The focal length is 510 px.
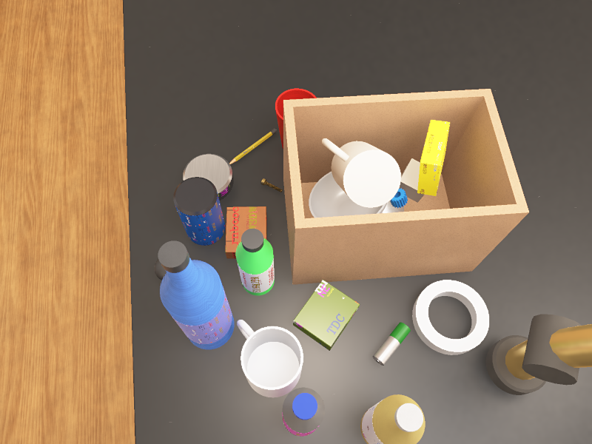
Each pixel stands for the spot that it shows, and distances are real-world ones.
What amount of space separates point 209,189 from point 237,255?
11.7 cm

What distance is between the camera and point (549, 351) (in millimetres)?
639

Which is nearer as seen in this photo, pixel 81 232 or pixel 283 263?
pixel 283 263

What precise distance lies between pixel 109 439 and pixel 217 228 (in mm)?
907

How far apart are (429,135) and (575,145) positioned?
408 mm

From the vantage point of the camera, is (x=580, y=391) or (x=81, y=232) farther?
(x=81, y=232)

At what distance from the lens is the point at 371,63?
1042 millimetres

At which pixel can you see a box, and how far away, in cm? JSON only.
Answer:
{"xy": [325, 314], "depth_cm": 78.7}

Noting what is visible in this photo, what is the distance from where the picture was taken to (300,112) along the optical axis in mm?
731

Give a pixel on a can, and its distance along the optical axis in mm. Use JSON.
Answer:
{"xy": [200, 210], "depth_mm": 754}

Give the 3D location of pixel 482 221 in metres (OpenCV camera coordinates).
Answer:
(0.243, 0.000, 0.668)

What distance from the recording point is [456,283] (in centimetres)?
81.7

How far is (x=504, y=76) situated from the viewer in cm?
103.4

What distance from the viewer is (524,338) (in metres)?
0.771

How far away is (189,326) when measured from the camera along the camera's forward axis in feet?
2.162

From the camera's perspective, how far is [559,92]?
1019 mm

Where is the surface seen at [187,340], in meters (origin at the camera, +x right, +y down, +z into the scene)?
(-0.168, 0.183, 0.794)

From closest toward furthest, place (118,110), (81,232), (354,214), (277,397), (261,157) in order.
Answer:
1. (277,397)
2. (354,214)
3. (261,157)
4. (81,232)
5. (118,110)

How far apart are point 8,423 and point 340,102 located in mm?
1319

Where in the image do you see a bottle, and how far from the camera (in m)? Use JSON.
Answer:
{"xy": [393, 422], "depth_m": 0.599}
